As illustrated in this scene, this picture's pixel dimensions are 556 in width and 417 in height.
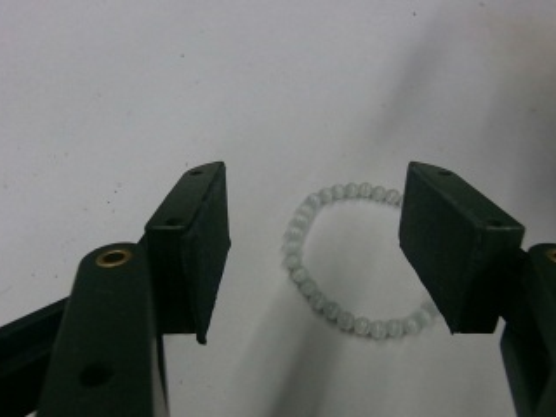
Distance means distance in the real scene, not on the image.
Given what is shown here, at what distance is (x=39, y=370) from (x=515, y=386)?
0.087 m

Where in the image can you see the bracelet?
[351,261]

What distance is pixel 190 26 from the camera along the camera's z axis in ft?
0.719

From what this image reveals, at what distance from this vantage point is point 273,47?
0.690ft

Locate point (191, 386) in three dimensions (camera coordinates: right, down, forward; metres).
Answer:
(-0.027, 0.057, 0.121)

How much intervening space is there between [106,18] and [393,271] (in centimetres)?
21.3

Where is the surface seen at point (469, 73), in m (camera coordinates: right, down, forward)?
(0.104, -0.073, 0.201)

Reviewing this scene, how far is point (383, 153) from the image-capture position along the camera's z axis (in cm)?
17.2

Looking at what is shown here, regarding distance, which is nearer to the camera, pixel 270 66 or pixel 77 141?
pixel 77 141

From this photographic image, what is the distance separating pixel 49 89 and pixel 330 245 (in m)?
0.160

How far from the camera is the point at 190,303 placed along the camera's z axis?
0.078 meters

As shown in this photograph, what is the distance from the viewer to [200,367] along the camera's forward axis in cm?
12.4

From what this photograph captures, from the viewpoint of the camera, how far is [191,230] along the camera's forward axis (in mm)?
76

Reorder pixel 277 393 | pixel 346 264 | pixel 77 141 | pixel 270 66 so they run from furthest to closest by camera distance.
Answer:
pixel 270 66 > pixel 77 141 > pixel 346 264 > pixel 277 393

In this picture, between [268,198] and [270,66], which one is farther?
[270,66]

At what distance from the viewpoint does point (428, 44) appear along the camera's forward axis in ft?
0.702

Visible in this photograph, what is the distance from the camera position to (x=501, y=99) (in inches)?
7.50

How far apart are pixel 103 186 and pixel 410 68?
0.166 metres
